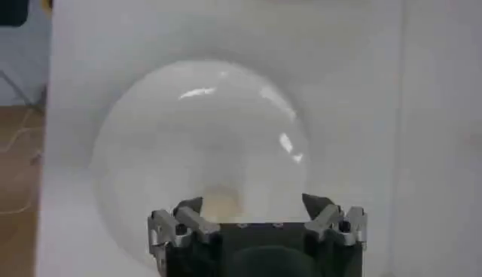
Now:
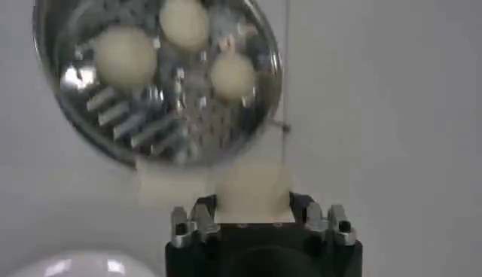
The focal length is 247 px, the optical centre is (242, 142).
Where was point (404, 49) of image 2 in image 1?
out of view
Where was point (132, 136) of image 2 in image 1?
out of view
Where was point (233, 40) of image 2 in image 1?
out of view
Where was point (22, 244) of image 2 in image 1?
[154, 55]
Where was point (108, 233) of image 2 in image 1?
[230, 57]
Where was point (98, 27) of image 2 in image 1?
out of view
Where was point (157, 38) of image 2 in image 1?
out of view
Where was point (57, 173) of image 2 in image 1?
out of view
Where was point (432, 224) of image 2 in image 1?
out of view
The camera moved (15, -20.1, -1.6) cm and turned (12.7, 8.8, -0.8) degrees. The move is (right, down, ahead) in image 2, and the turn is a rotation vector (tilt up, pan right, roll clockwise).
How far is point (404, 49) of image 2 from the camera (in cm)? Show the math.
Same point in image 1: out of view, so can't triangulate
Depth by eye ≈ 91.9 cm
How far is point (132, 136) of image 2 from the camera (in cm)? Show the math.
Same point in image 1: out of view, so can't triangulate
Depth by eye ≈ 32.4 cm
